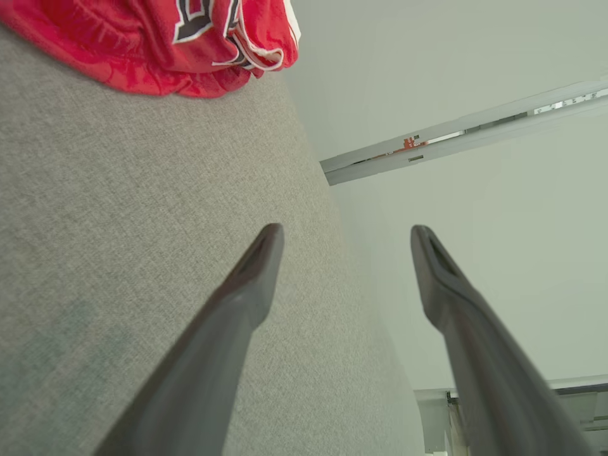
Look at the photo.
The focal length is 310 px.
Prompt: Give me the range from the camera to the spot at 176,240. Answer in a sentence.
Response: The spot at 176,240 has a depth from the camera of 182 mm.

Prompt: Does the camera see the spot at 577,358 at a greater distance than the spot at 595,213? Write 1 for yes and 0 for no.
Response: 1

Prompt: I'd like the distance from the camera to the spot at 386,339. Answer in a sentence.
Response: The spot at 386,339 lies at roughly 546 mm from the camera.

